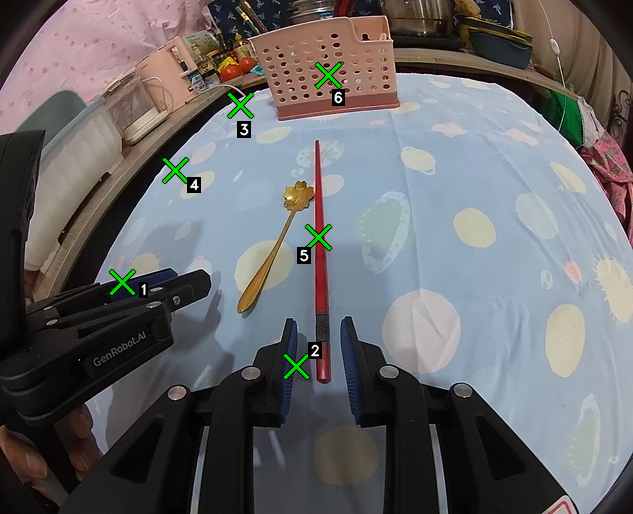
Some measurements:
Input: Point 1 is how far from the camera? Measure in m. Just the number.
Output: 0.126
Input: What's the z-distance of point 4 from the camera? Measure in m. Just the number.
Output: 0.326
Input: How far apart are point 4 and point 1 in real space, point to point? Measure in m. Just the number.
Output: 0.277
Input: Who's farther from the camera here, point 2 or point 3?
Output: point 3
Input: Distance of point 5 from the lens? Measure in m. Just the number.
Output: 0.176
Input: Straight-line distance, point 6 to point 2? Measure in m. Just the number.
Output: 0.347
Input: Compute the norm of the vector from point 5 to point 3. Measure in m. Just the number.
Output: 0.453
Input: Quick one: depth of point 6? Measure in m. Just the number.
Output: 0.263
